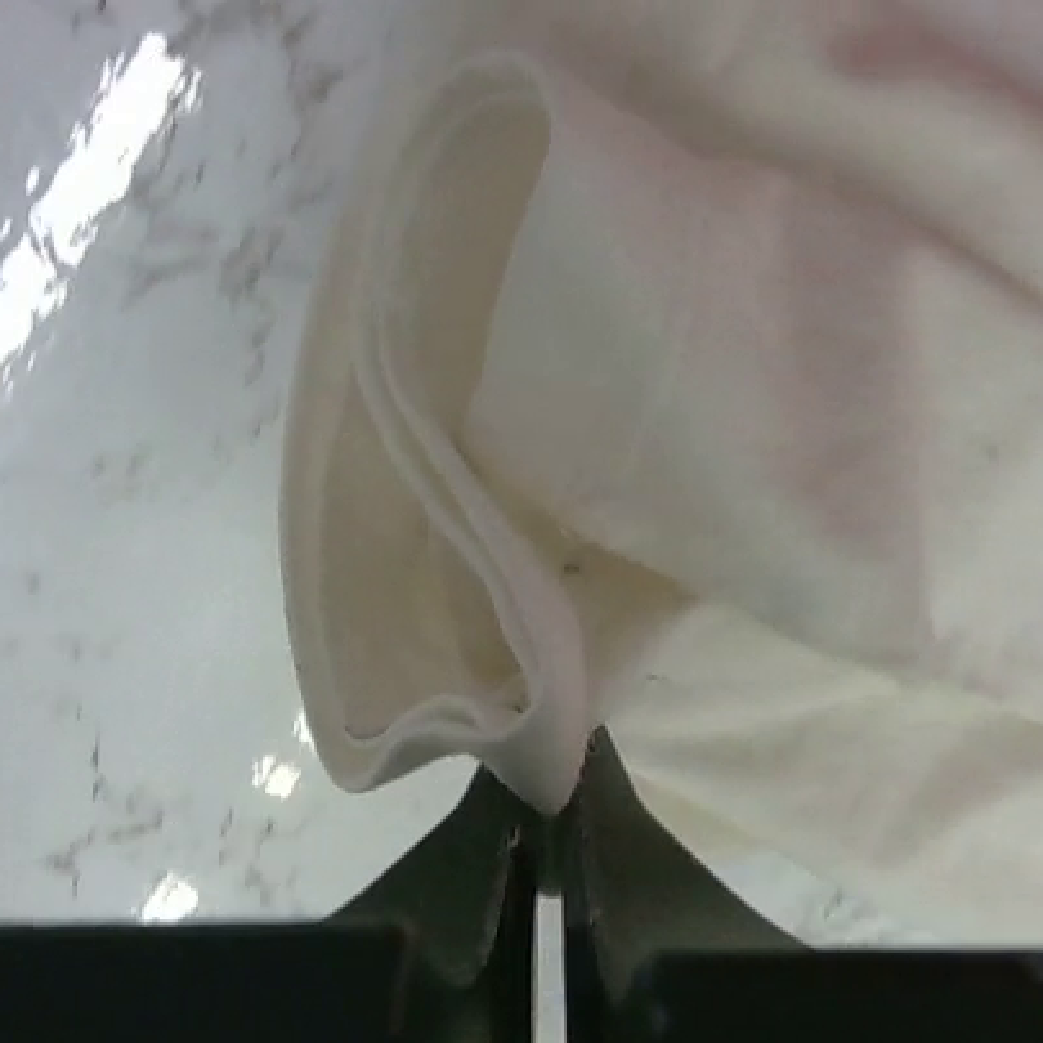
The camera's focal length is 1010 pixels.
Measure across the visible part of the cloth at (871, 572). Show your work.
Physical size ≈ 14.8 cm
Endpoints: (795, 856), (1004, 80)
Size in pixels = √((1004 − 795)² + (856 − 80)²) = 804 px
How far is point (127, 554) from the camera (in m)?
0.161
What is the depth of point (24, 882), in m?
0.186
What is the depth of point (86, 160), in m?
0.134
